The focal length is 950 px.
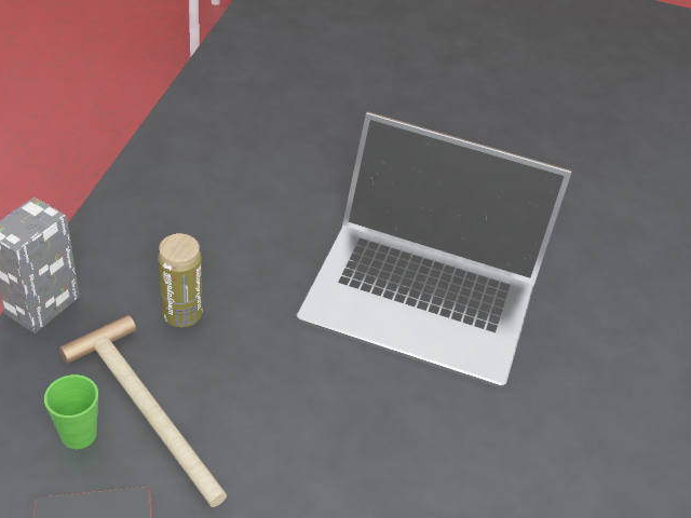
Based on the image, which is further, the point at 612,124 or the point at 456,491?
the point at 612,124

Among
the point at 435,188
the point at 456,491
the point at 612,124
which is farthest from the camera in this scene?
the point at 612,124

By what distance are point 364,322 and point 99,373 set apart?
0.40 m

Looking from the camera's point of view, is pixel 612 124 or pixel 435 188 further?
pixel 612 124

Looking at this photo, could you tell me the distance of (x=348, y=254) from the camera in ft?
5.17

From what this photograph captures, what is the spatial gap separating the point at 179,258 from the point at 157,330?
0.508 feet

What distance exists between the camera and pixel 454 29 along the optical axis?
210.8cm

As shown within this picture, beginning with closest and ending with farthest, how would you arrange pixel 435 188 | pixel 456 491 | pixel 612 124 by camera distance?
pixel 456 491 → pixel 435 188 → pixel 612 124

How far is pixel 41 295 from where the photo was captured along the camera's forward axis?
4.552 feet

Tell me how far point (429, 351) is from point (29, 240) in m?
0.60

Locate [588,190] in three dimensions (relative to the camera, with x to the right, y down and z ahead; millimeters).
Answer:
(454, -128, 1767)

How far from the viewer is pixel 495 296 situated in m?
1.54

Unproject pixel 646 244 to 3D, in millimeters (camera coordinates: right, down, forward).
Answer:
(533, -26, 1679)

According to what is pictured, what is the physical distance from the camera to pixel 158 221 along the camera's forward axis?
5.266 feet

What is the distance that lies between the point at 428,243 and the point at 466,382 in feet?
0.89

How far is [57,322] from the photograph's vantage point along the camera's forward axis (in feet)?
4.72

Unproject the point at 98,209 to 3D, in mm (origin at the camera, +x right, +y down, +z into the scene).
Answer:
(-417, -83, 1612)

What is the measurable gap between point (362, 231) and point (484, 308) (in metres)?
0.25

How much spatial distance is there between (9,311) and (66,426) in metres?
0.27

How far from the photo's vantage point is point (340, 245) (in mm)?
1589

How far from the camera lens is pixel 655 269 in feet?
5.37

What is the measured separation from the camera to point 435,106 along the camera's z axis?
1904 mm
